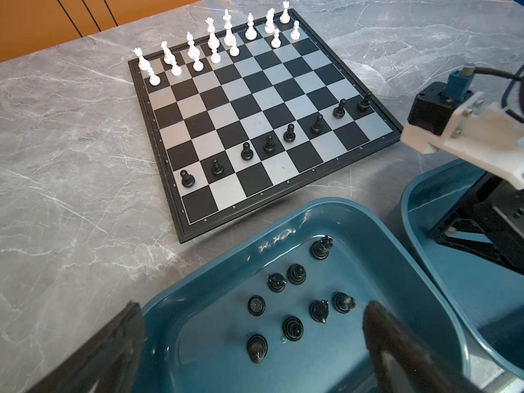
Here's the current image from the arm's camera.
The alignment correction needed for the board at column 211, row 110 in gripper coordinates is 58 millimeters to the left and 29 millimeters up.
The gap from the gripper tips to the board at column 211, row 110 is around 290 millimeters.
